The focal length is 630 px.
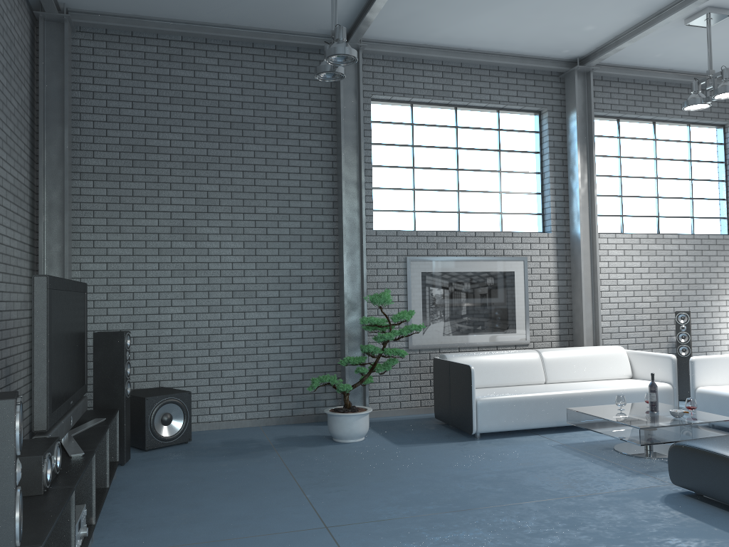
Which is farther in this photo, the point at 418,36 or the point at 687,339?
the point at 687,339

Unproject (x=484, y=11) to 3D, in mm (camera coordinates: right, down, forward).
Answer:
(1150, -2514, 6050)

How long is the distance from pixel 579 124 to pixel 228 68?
402cm

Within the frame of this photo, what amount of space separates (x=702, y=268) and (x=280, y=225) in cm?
542

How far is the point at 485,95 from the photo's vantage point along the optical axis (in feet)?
23.9

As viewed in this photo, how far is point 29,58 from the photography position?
5683 mm

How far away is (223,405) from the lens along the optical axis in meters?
6.30

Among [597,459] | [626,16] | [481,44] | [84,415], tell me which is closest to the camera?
[84,415]

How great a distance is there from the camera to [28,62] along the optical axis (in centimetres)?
563

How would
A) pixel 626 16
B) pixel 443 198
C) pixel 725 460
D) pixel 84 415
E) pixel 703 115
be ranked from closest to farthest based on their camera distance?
pixel 725 460, pixel 84 415, pixel 626 16, pixel 443 198, pixel 703 115

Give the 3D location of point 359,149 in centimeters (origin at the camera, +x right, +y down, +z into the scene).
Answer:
(-5, -128, 656)

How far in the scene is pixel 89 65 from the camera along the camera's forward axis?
6086mm

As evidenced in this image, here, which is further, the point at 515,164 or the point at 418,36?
the point at 515,164

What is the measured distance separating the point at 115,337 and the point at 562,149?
5415 millimetres

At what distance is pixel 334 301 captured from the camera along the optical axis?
263 inches

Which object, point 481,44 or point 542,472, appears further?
point 481,44

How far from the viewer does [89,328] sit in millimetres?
5986

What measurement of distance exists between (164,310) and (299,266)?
1415 mm

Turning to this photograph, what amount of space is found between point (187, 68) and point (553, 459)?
196 inches

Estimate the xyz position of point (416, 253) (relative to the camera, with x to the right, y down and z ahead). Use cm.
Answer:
(57, -22, 696)

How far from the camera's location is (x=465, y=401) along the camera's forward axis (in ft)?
18.6

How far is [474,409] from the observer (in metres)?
5.56

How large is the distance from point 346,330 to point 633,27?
4.26 metres
